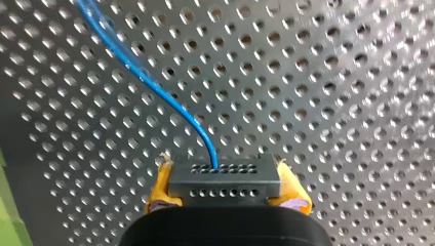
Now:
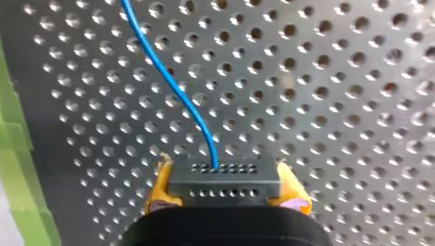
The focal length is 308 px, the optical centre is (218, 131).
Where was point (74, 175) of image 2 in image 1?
[59, 168]
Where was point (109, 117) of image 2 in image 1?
[90, 114]
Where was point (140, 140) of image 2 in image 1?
[119, 134]
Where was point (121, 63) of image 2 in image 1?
[100, 66]
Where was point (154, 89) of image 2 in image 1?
[131, 89]
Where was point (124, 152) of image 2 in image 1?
[104, 145]
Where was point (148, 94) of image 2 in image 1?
[126, 94]
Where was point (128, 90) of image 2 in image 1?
[107, 90]
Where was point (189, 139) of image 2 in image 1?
[163, 132]
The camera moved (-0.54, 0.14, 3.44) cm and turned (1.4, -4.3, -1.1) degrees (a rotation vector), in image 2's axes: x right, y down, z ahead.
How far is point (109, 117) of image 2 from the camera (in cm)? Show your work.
In image 1: (90, 114)
Lens distortion: small
With the camera's turn undone = (90, 114) rotated by (-1.4, 4.3, 1.1) degrees = (117, 120)
Disparity in x = 117 - 109 = 8 px, too small to triangulate
Depth by eye ≈ 23.6 cm
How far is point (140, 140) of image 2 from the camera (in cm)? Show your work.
In image 1: (119, 134)
Lens distortion: small
With the camera's turn undone = (119, 134) rotated by (-1.4, 4.3, 1.1) degrees = (144, 140)
Disparity in x = 144 - 140 = 4 px, too small to triangulate
Depth by eye ≈ 24.0 cm
